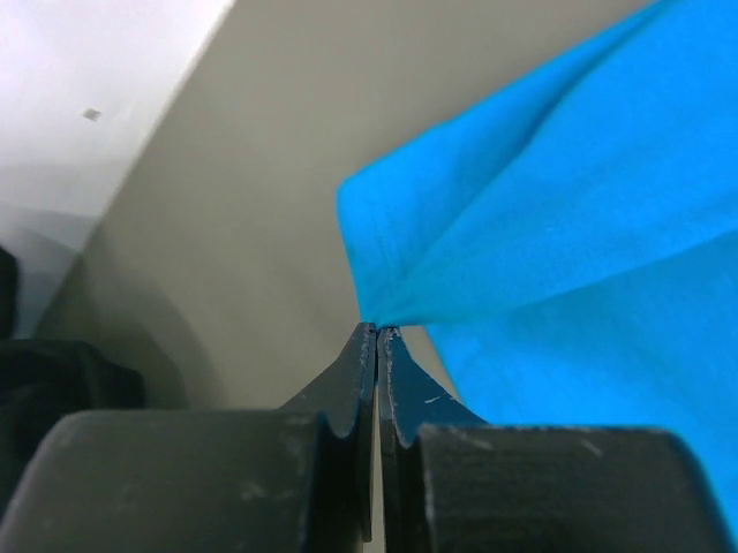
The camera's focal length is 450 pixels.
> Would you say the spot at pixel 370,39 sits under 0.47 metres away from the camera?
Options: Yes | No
Yes
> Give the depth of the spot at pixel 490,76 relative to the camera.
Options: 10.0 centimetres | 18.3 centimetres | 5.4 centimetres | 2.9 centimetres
18.3 centimetres
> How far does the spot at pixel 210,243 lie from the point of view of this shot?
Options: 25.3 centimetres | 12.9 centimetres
25.3 centimetres
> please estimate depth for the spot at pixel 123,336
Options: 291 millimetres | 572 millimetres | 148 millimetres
291 millimetres
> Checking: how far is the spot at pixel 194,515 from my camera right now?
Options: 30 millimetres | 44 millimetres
30 millimetres
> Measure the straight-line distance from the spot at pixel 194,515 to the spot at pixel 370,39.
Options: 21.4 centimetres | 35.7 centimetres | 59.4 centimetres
21.4 centimetres
